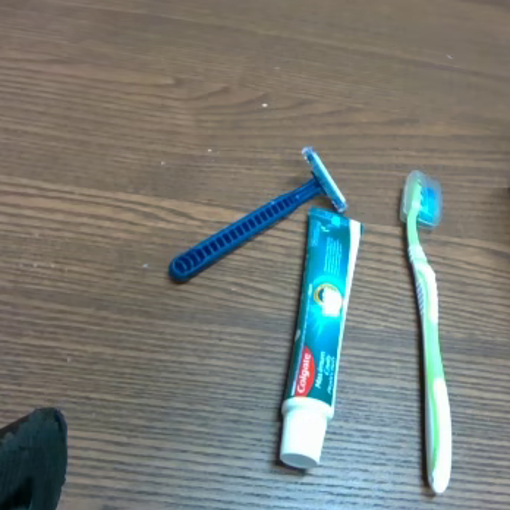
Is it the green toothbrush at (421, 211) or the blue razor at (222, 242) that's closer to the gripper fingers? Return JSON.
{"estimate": "blue razor"}
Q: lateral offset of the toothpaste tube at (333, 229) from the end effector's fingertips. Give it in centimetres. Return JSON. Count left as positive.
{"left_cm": -1.6}
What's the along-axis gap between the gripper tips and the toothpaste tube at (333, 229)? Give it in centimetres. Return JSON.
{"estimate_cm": 17.8}
